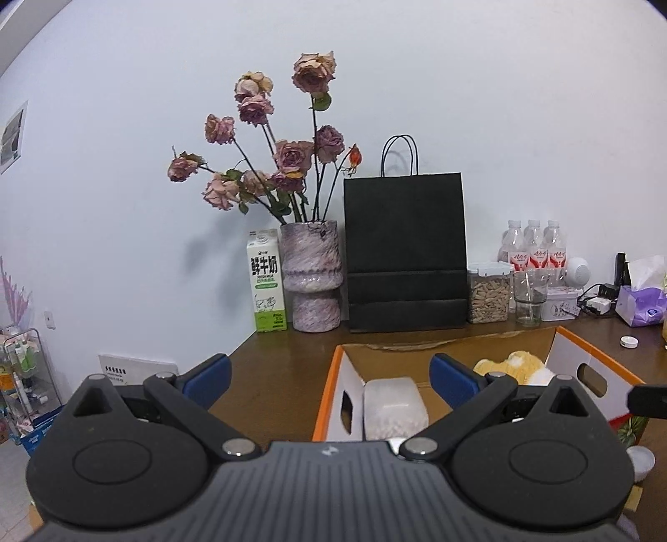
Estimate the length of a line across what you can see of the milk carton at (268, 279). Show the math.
True size ≈ 7.3 cm
Edge pixels: (250, 282), (282, 278)
Apparent size = √((282 − 250)² + (282 − 278)²) = 32 px
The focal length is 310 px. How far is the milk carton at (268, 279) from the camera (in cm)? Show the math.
Distance from the camera = focal length × true size / apparent size = 310 × 7.3 / 32 = 70.7 cm
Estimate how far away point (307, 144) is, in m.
0.55
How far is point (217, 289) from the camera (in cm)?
82.9
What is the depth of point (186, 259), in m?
0.83
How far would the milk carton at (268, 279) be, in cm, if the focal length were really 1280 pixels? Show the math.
Distance from the camera = focal length × true size / apparent size = 1280 × 7.3 / 32 = 292.0 cm
